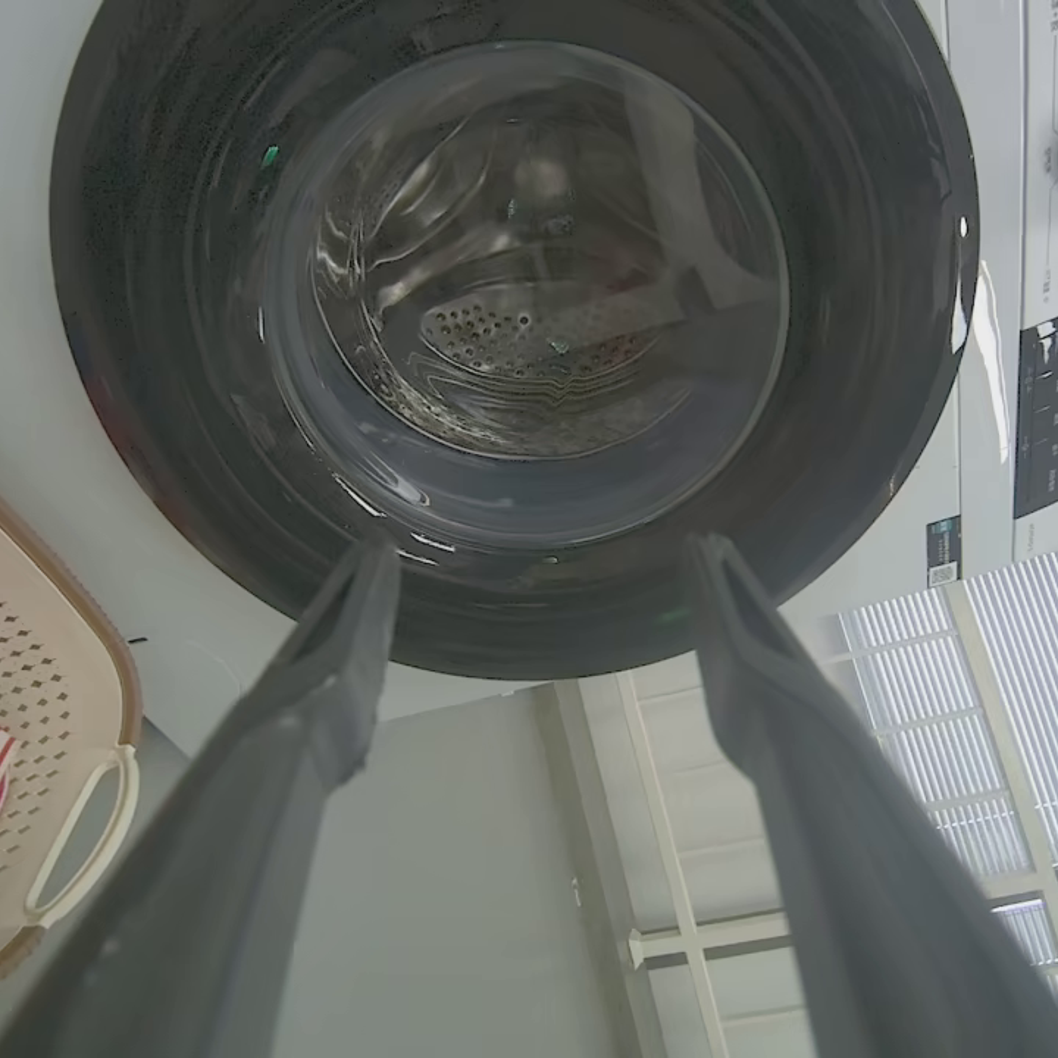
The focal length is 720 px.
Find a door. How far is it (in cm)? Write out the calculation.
Location: (150, 369)
Opposite edges: (68, 340), (963, 340)
Apparent span = 963 - 68 = 895 px
Real span ≈ 49.4 cm
Distance from the camera = focal length · real span / apparent span = 720 · 49.4 / 895 = 39.7 cm
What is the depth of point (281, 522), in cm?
46.3
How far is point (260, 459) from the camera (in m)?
0.445
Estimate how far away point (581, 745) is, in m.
2.002
